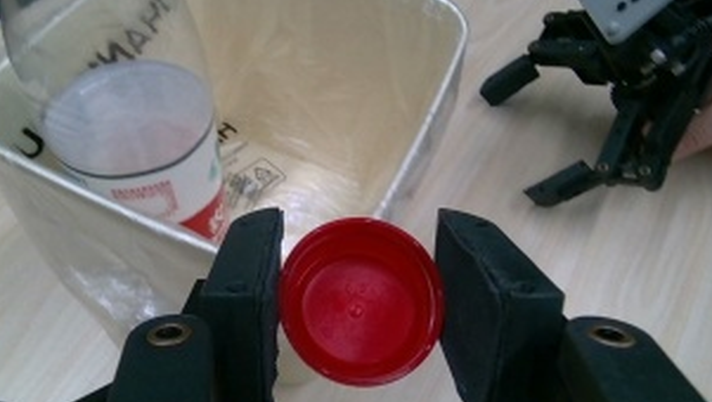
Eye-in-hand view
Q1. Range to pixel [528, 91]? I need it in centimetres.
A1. 42.6cm

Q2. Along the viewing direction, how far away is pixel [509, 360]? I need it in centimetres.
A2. 7.8cm

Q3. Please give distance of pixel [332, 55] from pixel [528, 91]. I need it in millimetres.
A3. 212mm

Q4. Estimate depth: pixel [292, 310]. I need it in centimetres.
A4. 9.3cm

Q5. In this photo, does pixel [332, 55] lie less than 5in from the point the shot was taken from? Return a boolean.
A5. false

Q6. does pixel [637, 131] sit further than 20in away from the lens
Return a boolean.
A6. false

